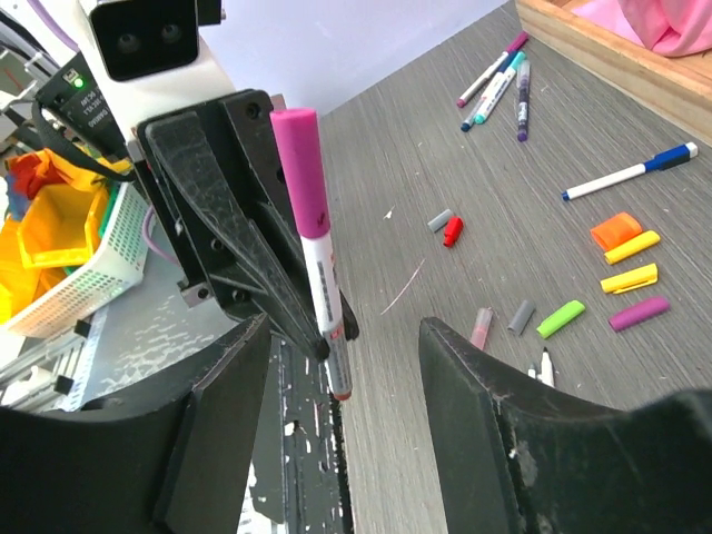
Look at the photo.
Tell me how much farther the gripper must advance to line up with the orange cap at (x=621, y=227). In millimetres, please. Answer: 189 mm
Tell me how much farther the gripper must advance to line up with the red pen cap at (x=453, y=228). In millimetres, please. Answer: 258 mm
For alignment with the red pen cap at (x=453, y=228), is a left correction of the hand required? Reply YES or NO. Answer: NO
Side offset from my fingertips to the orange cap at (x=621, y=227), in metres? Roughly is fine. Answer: 0.24 m right
